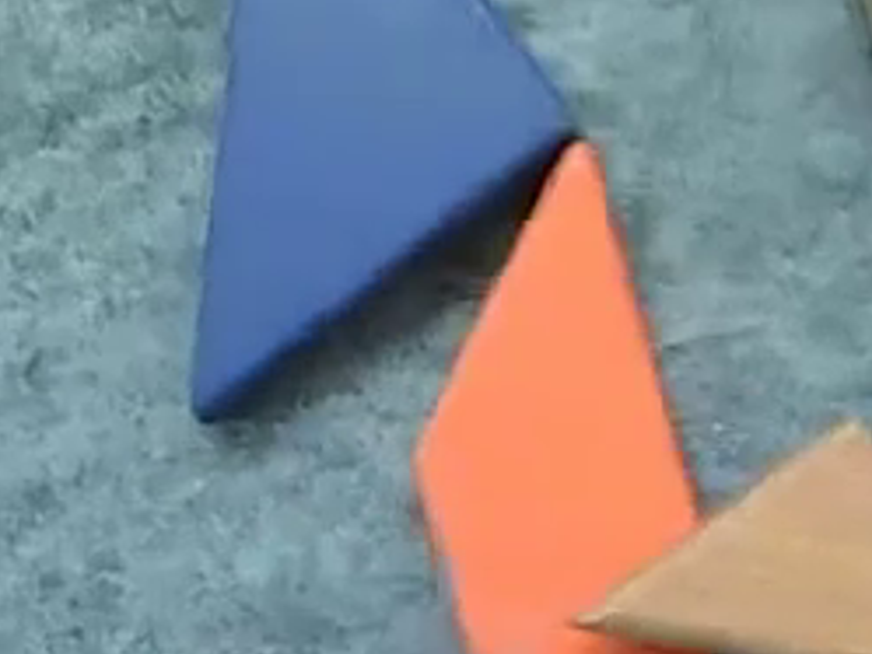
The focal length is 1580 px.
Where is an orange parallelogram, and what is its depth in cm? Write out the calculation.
Pixel: (551, 491)
Endpoints: (438, 555), (690, 481)
Size in pixels = √((690 − 438)² + (555 − 481)²) = 263 px
Actual size ≈ 2.5 cm
Distance from the camera = focal length × actual size ÷ size in pixels = 1580 × 2.5 ÷ 263 = 15.0 cm
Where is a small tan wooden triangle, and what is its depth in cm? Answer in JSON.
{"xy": [821, 582], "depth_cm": 14.3}
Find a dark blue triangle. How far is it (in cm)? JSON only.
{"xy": [348, 106], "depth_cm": 14.7}
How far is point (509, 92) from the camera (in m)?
0.145
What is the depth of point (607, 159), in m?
0.154
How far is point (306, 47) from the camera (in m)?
0.147
